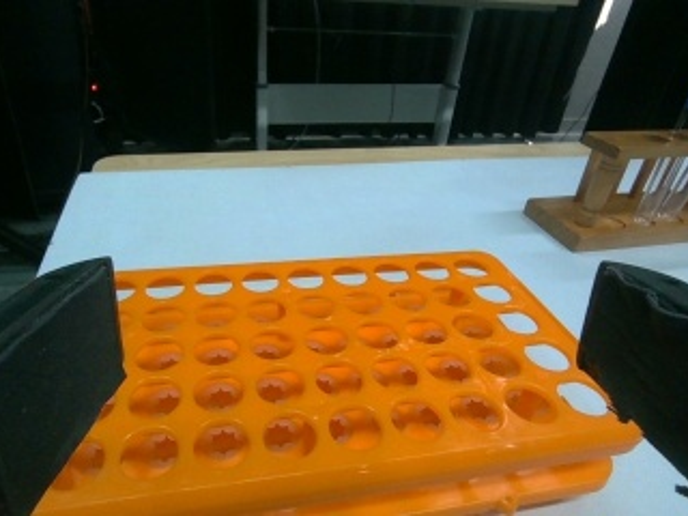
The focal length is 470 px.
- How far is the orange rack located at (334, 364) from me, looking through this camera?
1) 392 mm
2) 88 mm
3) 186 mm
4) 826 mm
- 3) 186 mm
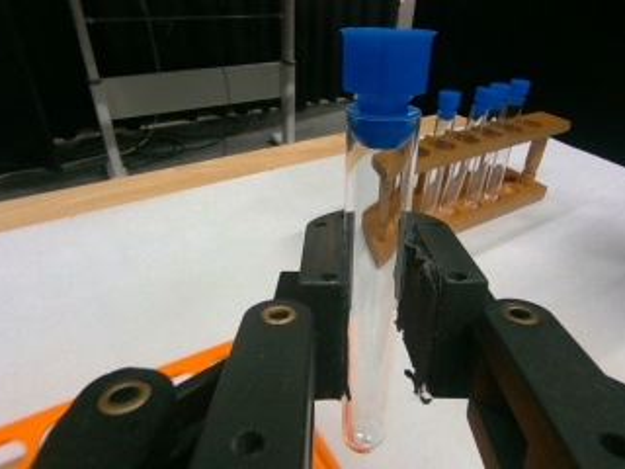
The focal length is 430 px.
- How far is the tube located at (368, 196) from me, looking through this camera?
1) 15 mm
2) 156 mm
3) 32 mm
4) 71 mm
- 4) 71 mm
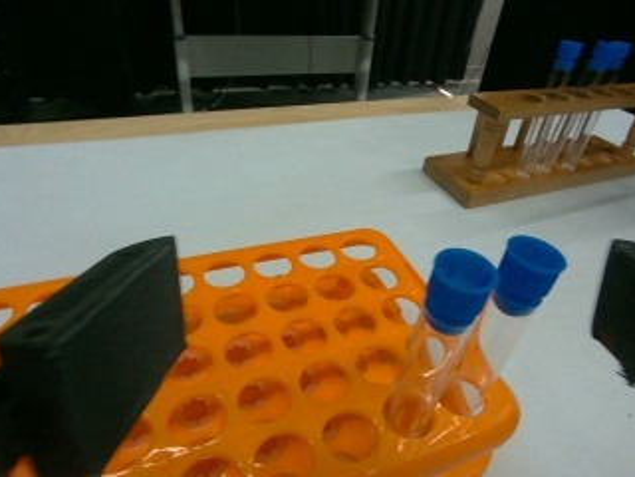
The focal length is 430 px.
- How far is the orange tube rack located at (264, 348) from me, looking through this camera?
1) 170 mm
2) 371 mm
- 1) 170 mm
